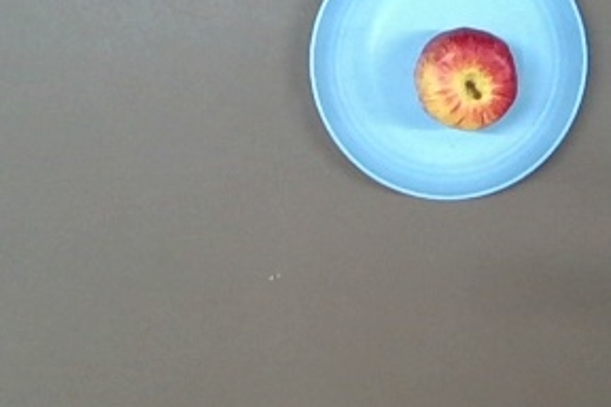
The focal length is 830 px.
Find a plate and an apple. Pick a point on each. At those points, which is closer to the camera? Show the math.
Plate: at (365, 58), depth ≈ 60.9 cm
Apple: at (467, 79), depth ≈ 55.3 cm
Comparison: 55.3 < 60.9
Closer to the camera: apple
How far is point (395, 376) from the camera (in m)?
0.65
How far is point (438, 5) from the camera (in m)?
0.60
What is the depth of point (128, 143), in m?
0.63
